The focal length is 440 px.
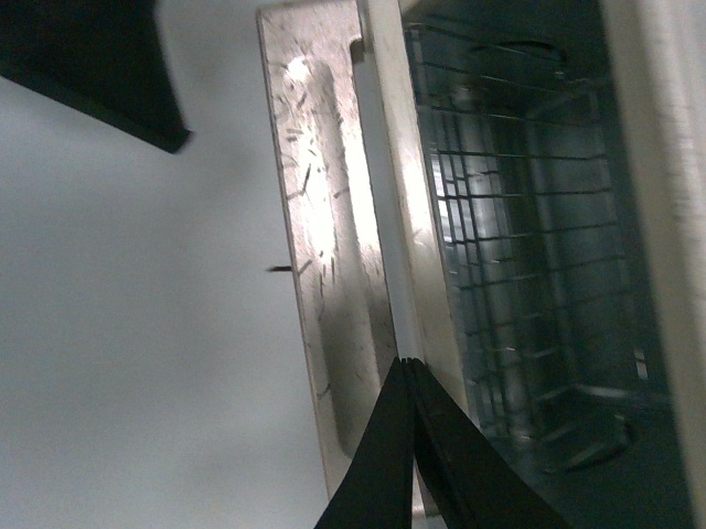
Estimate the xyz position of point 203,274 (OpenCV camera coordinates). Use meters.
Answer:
(-0.085, 0.003, 0.249)

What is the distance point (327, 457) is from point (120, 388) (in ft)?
0.536

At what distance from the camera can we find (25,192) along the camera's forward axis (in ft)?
0.701

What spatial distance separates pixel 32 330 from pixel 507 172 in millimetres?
280

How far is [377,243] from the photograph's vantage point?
0.114 metres

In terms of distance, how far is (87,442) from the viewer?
0.707ft

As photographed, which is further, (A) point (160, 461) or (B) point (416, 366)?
(A) point (160, 461)

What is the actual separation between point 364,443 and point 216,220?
207 mm

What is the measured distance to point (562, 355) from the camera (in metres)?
0.278

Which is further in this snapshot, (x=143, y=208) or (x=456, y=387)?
(x=143, y=208)

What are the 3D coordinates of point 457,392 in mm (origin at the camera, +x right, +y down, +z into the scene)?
(23, 27, 95)

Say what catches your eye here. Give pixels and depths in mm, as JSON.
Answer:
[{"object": "handle", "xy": [314, 220], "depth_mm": 111}]

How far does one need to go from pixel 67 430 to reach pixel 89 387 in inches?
0.85

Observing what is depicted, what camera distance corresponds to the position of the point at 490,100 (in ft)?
0.916

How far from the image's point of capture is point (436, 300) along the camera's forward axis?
9.5cm

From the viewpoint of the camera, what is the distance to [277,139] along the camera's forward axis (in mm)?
111

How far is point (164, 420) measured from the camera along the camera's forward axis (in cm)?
23.2
